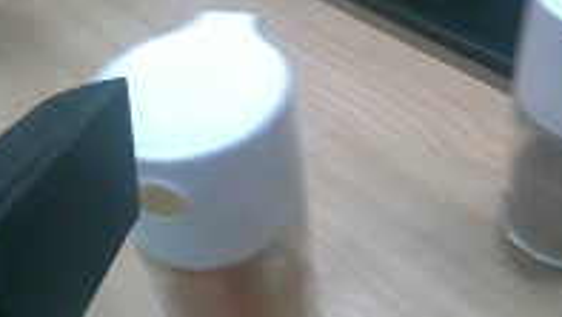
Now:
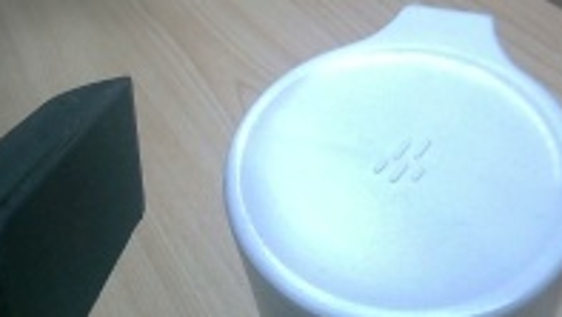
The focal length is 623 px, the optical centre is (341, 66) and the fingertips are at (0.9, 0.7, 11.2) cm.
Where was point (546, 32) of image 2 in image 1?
[374, 52]
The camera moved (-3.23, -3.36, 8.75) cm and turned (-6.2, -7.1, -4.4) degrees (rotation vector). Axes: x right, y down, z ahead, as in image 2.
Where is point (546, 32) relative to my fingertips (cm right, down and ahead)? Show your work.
Same point in image 1: (374, 52)
Lens distortion: small
Corrected for the turn = (374, 52) rotated by (6.2, 7.1, 4.4) degrees = (457, -11)
Disparity in x = 457 - 546 = -89 px
Pixels from centre = 457 - 341 = 116 px
Depth = (focal length * move right - pixels from centre * move ahead) / disparity = (623 * (-3.23) - 116 * 8.75) / (-89) = (-2012.29 - 1015) / (-89) = -3027.29 / (-89) = 34.0 cm
Right of the camera = (x - centre x) * depth / focal length = (546 - 341) * 34.0 / 623 = 11.2 cm
Down from the camera = (y - centre y) * depth / focal length = (32 - 66) * 34.0 / 623 = -1.9 cm
From the fingertips = (right, down, depth) - fingertips = (11.2, -1.9, 34.0) - (0.9, 0.7, 11.2) = (10.3, -2.6, 22.8) cm
Would the fingertips close on that exact spot? no
